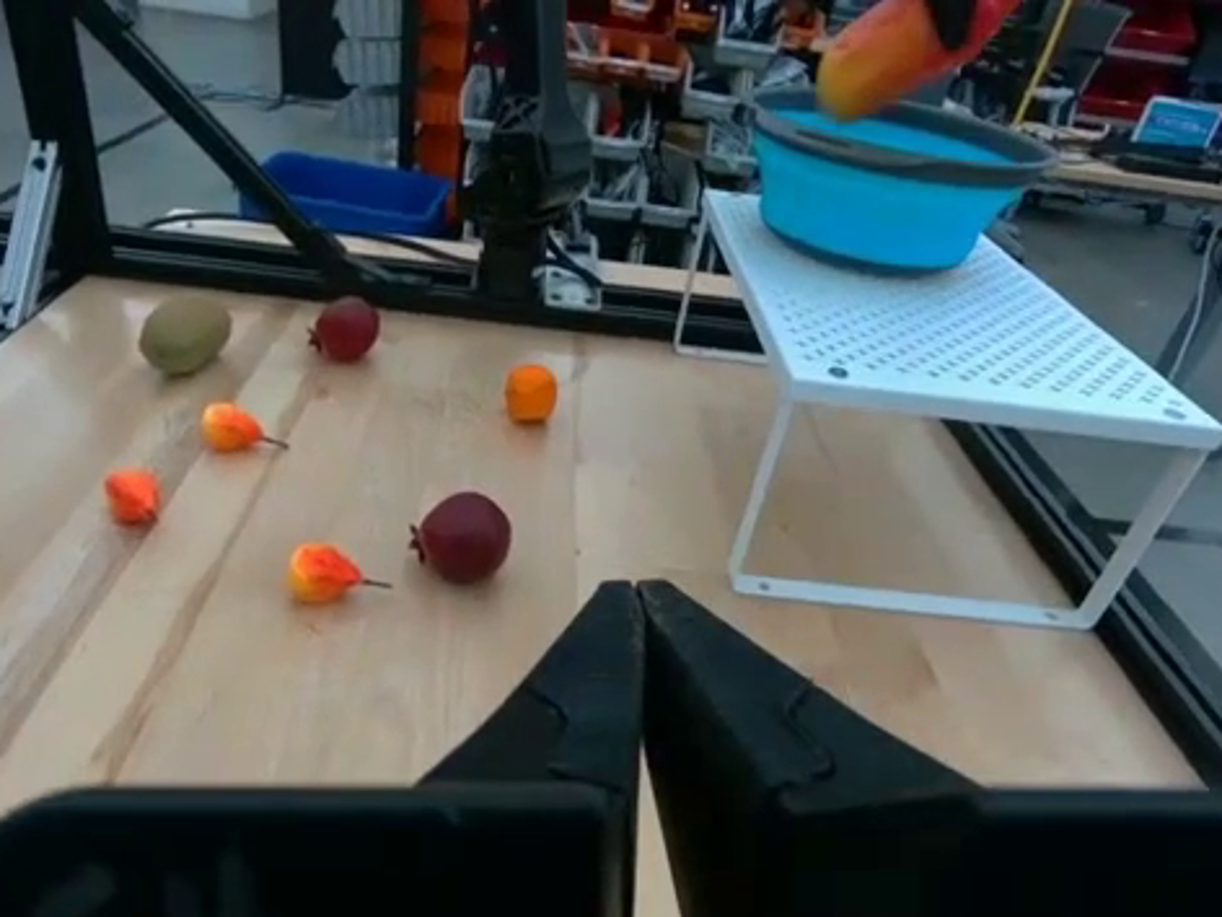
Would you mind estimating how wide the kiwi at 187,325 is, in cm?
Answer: 6.3cm.
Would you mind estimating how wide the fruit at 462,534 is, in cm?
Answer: 4.5cm.
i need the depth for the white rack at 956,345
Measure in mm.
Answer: 447mm.
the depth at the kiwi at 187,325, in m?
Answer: 0.580m.
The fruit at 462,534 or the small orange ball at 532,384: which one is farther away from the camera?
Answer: The small orange ball.
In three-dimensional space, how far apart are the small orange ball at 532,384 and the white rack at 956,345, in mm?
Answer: 266mm.
